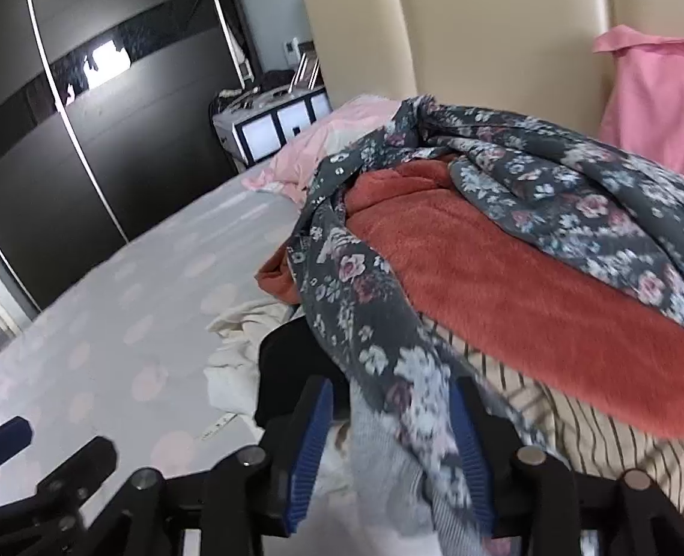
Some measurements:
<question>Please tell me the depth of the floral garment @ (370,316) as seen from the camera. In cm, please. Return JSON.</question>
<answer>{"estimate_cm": 21.1}</answer>
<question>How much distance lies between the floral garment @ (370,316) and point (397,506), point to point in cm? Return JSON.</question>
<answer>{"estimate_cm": 13.7}</answer>
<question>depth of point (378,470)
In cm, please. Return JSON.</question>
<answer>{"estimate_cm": 24.0}</answer>
